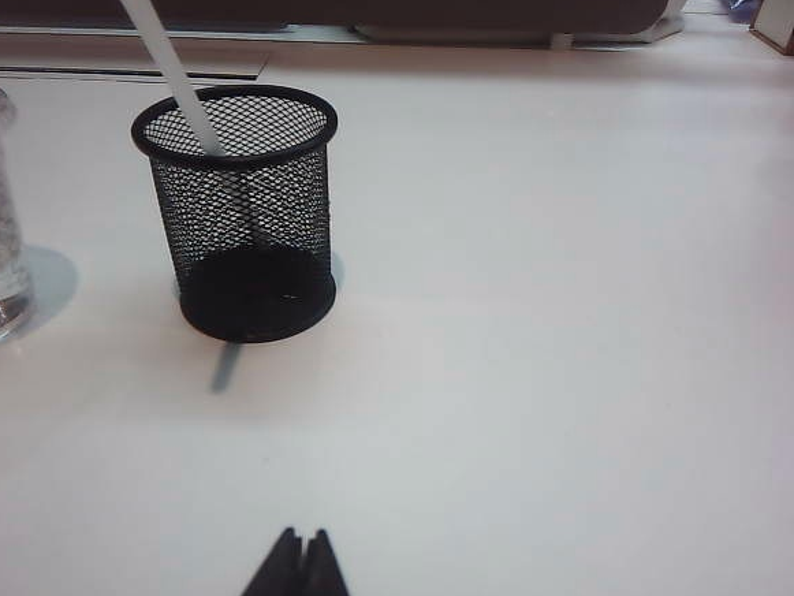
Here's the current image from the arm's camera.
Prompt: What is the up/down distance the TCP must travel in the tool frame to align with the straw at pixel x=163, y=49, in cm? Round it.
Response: 5 cm up

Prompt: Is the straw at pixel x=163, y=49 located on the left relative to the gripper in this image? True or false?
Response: true

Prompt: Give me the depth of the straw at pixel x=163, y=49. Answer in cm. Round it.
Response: about 20 cm

